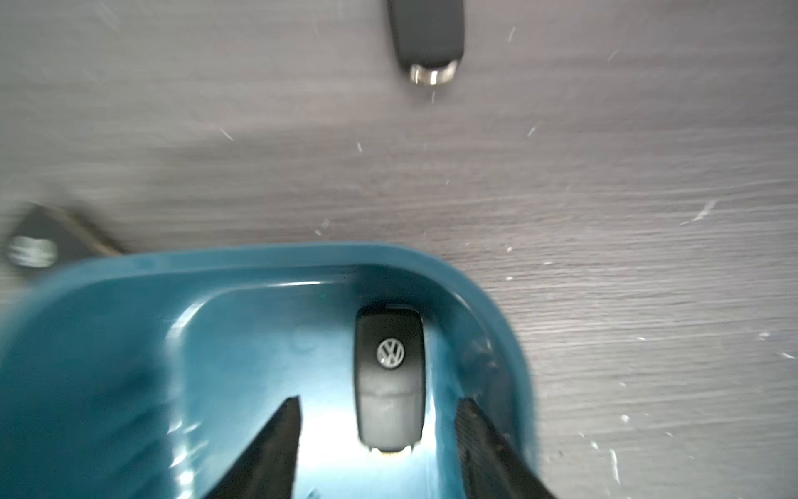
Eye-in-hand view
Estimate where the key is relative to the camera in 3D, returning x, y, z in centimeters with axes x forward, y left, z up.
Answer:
(12.2, -0.1, -4.7)
